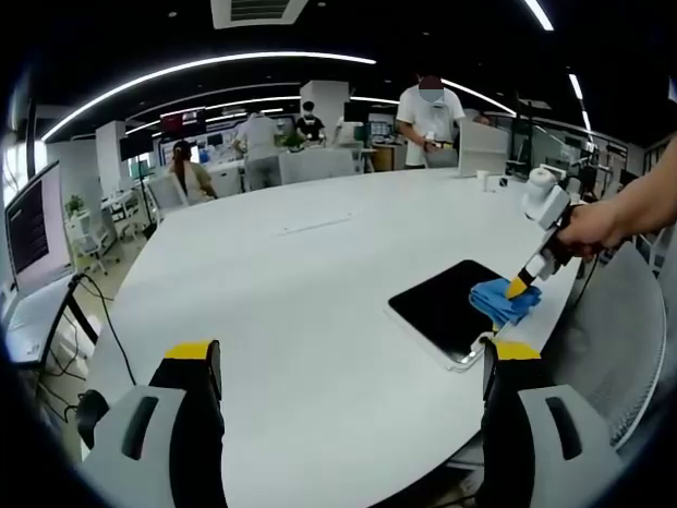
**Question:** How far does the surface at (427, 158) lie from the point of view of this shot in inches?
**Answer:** 66.6

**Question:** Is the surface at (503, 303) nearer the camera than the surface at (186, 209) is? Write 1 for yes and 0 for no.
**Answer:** 1

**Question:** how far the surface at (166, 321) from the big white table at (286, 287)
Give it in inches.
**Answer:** 10.1

